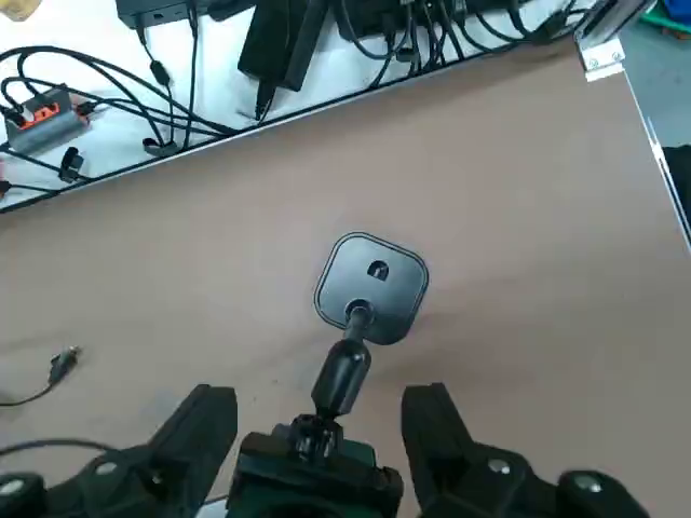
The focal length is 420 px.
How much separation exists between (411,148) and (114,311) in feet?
1.448

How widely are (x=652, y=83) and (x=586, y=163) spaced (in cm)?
115.5

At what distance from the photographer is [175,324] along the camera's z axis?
53.9 cm

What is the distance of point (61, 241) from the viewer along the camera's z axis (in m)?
0.552

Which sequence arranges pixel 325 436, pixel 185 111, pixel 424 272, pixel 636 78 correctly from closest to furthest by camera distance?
pixel 325 436 → pixel 424 272 → pixel 185 111 → pixel 636 78

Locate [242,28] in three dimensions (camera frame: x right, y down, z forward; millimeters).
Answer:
(-144, -319, 562)

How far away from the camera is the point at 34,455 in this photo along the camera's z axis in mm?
536

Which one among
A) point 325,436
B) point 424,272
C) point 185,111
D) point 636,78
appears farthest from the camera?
point 636,78

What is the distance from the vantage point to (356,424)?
0.521 meters

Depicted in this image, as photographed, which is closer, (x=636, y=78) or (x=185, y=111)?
(x=185, y=111)

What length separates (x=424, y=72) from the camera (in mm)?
546

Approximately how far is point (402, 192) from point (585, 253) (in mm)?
243

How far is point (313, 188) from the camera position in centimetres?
54.2

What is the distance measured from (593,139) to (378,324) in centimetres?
36.2

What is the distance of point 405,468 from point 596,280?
0.335m

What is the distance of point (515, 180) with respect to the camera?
0.531 m

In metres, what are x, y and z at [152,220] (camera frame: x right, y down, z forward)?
(-0.259, -0.056, 0.548)

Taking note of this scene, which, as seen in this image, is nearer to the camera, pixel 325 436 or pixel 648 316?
pixel 325 436

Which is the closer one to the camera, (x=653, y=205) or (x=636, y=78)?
(x=653, y=205)

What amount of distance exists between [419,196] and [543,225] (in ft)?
0.527

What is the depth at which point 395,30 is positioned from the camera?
20.96 inches

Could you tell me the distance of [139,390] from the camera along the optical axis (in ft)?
1.756

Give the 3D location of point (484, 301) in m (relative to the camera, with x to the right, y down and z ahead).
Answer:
(0.170, 0.048, 0.524)
